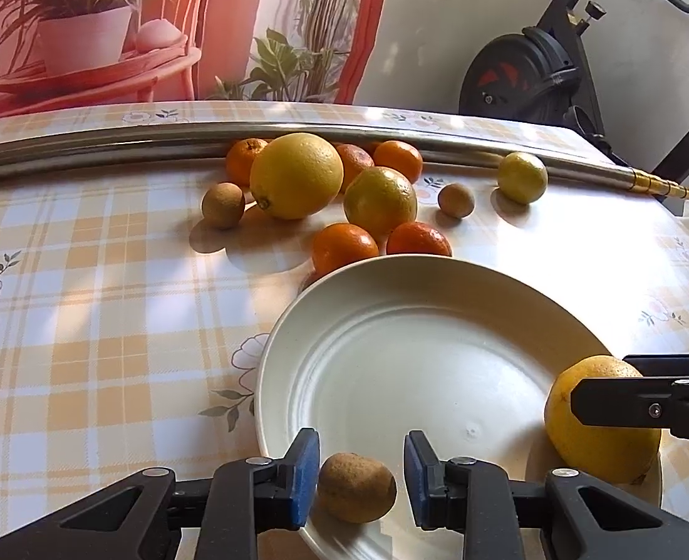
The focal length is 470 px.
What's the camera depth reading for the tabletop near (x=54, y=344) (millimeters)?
193 millimeters.

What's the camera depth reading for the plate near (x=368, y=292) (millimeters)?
238 millimeters.

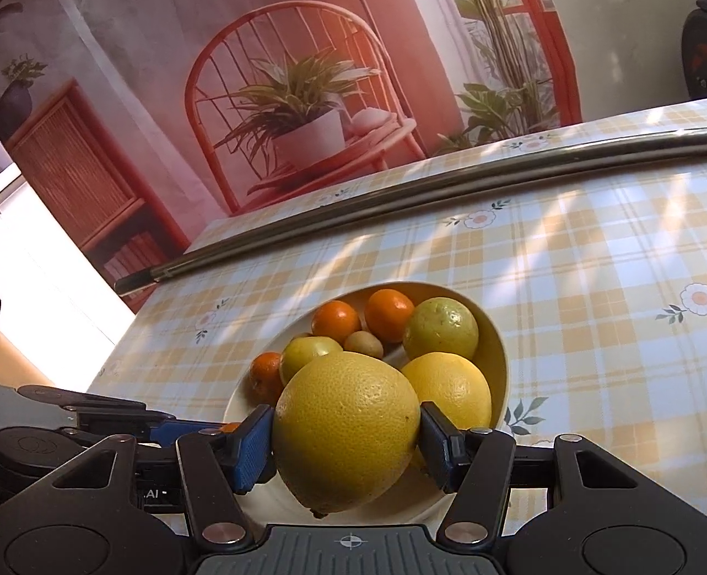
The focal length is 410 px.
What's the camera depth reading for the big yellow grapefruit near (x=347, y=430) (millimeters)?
107 millimeters.

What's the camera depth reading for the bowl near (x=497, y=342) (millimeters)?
225 millimeters.

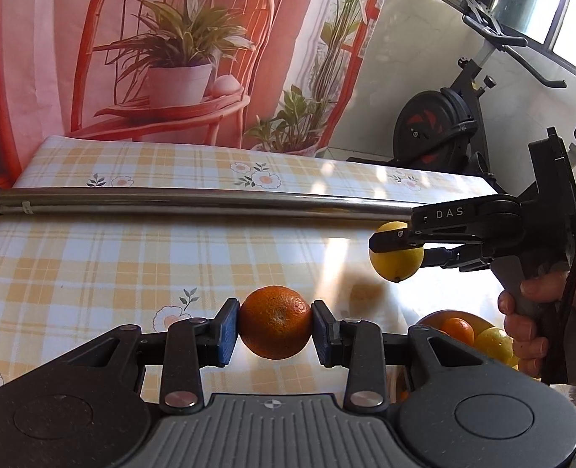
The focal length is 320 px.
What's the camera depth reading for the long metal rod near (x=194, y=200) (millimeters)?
301 millimeters.

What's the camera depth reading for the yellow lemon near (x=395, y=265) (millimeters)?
275 millimeters.

